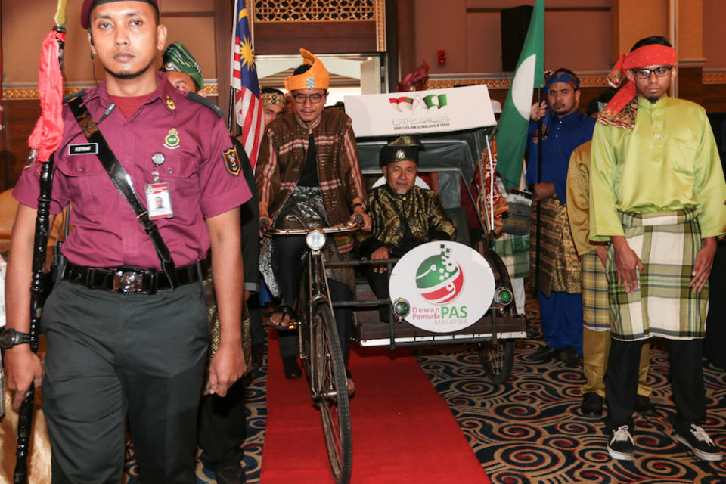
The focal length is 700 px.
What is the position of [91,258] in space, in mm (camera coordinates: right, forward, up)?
(-696, 1796, -42)

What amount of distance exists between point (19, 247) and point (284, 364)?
2760 mm

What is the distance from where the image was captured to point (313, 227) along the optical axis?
3.58 metres

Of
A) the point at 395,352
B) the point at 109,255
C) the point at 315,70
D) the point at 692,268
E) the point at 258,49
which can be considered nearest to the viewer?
the point at 109,255

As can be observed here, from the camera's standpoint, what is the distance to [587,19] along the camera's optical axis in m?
8.62

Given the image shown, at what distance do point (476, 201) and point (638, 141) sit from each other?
1394 mm

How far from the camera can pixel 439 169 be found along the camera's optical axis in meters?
4.48

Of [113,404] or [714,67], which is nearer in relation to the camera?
[113,404]

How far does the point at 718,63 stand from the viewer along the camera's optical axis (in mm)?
8828

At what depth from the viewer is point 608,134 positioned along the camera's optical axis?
10.4 ft

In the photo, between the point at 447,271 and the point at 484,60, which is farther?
the point at 484,60

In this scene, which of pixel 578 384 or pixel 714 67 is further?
pixel 714 67

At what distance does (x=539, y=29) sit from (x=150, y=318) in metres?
3.15

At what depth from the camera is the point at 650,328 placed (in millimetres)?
3141

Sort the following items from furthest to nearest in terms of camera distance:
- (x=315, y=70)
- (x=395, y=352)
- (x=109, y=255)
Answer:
(x=395, y=352)
(x=315, y=70)
(x=109, y=255)

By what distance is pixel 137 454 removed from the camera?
6.20 feet

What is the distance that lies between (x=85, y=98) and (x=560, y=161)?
10.9ft

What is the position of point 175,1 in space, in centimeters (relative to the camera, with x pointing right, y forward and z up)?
(-220, 823, 282)

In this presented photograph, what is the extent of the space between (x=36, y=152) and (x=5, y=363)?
0.56 metres

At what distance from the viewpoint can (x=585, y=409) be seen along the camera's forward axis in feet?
11.9

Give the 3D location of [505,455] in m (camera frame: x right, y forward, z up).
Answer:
(0.65, 3.18, -0.97)

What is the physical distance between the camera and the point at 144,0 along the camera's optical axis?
1821 millimetres

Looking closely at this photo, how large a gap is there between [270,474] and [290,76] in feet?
6.88
